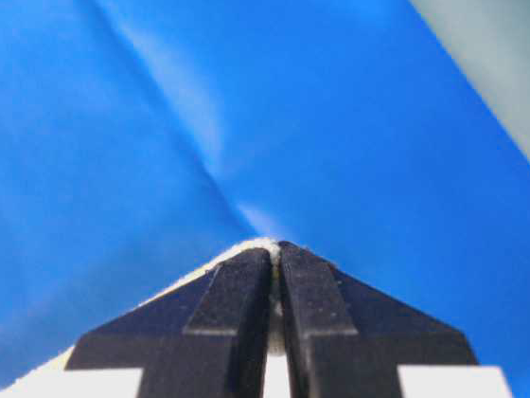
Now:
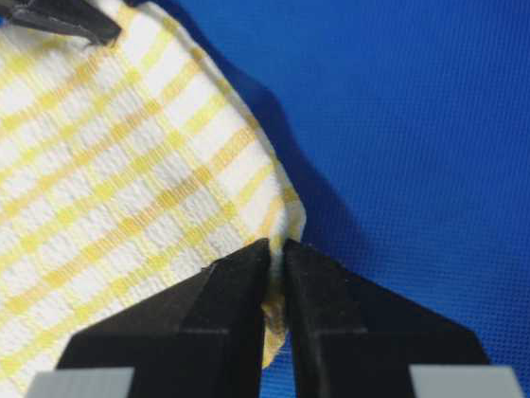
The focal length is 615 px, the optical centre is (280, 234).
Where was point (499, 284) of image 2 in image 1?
hidden
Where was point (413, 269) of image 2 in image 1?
hidden
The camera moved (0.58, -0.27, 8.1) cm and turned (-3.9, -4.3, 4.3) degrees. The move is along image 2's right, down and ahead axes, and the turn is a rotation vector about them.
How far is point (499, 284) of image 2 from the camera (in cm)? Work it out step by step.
Match in image 1: hidden, so can't triangulate
Depth by eye ≈ 17.6 cm
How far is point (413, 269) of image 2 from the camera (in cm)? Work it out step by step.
Match in image 1: hidden, so can't triangulate
Depth by eye ≈ 17.9 cm
